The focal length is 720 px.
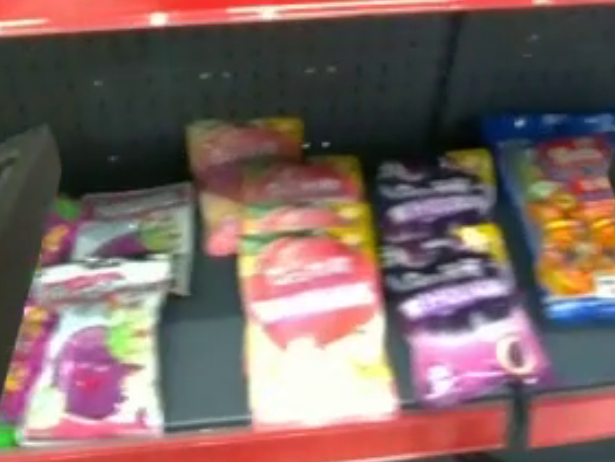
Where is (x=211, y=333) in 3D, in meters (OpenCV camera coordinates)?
(-0.081, 0.085, 0.601)

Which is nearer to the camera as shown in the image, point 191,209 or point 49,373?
point 49,373

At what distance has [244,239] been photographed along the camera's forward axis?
0.614 meters

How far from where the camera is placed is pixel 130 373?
0.554 meters

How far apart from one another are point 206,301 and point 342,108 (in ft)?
0.745

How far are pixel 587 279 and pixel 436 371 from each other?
15.5 cm

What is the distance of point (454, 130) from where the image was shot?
0.739m

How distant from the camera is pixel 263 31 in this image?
623 mm

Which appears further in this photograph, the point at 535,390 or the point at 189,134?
the point at 189,134

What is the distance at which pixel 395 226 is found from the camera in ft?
2.184

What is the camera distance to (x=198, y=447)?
1.810 ft

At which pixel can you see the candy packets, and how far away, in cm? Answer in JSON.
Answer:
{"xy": [309, 296], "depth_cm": 59.3}

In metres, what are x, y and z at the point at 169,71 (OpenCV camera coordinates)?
(-0.125, -0.142, 0.640)

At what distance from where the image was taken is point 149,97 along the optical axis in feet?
2.157

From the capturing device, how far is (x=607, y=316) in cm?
61.3

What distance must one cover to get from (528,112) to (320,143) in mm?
212

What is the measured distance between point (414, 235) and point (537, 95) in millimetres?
203

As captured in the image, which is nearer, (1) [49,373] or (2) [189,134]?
(1) [49,373]
